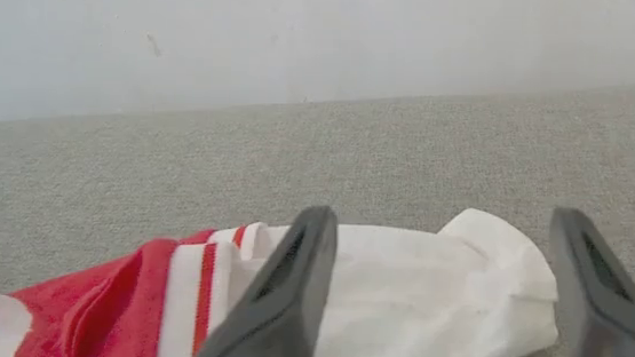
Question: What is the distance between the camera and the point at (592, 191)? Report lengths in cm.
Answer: 25.9 cm

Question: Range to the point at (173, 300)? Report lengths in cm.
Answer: 17.4 cm

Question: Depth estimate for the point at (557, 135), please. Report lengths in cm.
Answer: 30.7 cm

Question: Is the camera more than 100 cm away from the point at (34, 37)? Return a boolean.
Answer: False

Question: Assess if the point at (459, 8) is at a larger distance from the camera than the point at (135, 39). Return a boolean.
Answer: False

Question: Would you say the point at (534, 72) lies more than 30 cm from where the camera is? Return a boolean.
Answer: True

